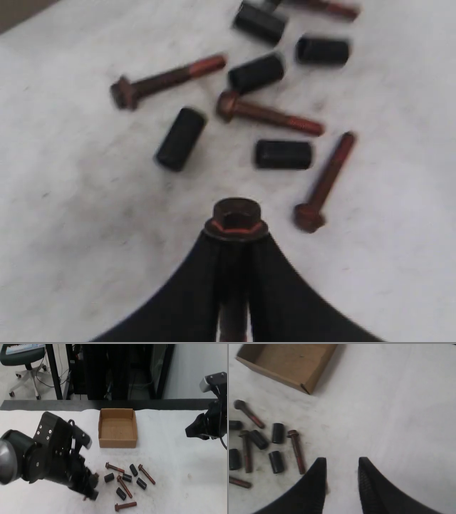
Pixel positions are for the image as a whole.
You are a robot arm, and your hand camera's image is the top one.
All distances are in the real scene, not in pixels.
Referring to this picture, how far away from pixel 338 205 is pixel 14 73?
21.3 cm

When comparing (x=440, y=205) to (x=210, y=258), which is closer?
(x=210, y=258)

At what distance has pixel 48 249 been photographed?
0.605 feet

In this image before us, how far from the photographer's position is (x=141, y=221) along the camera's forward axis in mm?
199

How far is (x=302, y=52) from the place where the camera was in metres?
0.24

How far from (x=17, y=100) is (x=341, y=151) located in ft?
0.65

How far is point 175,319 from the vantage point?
6.7 centimetres

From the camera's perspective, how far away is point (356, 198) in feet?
0.77

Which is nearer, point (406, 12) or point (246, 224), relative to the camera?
point (246, 224)

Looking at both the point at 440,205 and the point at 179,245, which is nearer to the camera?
the point at 179,245

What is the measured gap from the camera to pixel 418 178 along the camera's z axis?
25.0 centimetres

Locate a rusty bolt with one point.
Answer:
[237,219]

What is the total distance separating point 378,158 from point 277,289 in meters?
0.19

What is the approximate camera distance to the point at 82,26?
0.22 metres

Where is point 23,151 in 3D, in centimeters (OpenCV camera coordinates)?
(-11.3, -0.2, 19.5)

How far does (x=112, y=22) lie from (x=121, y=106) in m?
0.06

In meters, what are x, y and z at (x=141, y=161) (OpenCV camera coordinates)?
(-0.052, 0.003, 0.208)

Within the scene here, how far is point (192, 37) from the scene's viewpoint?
9.40 inches
